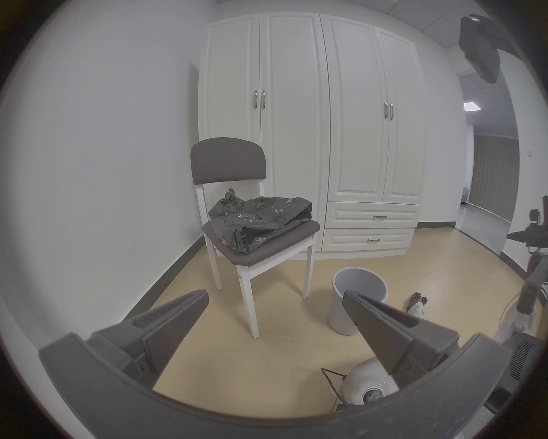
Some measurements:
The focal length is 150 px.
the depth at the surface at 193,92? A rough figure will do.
35 inches
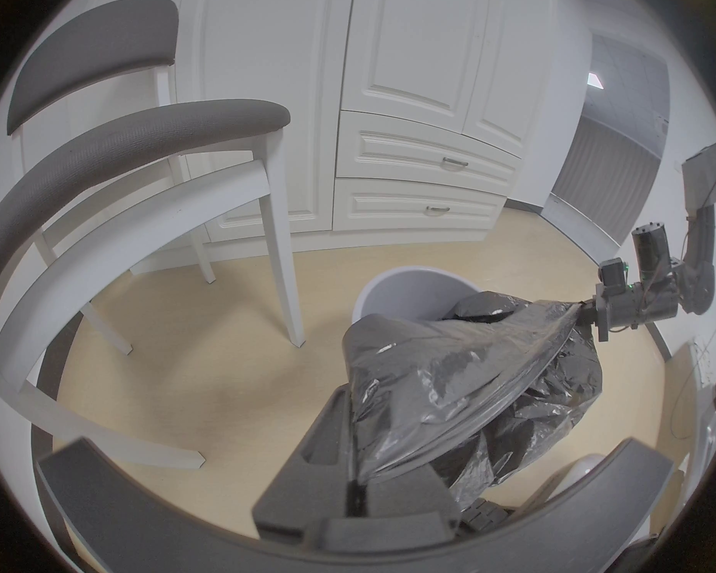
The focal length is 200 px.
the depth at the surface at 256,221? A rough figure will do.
22 inches
